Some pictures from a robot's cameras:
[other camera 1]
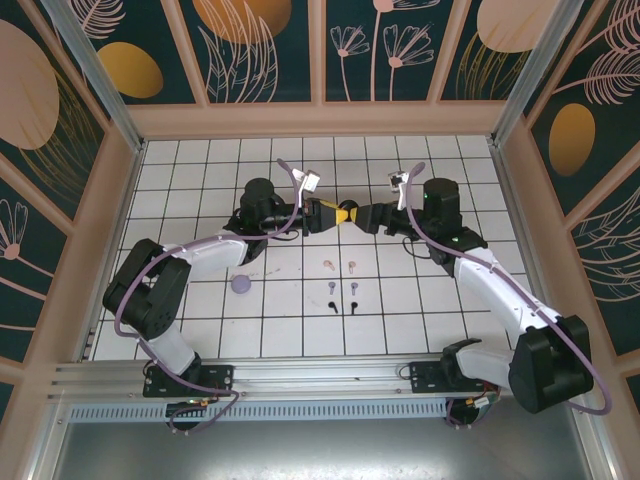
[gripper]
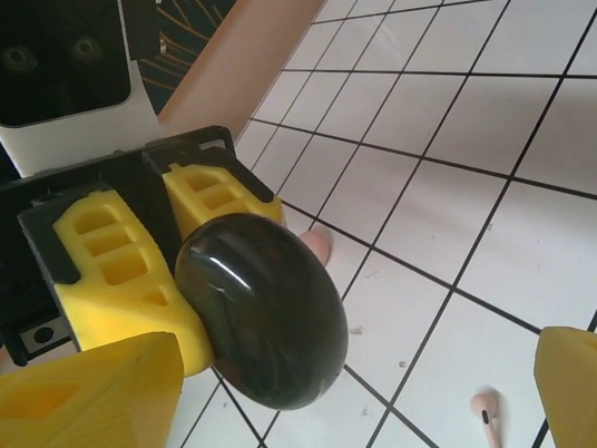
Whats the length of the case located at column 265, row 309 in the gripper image 46 mm
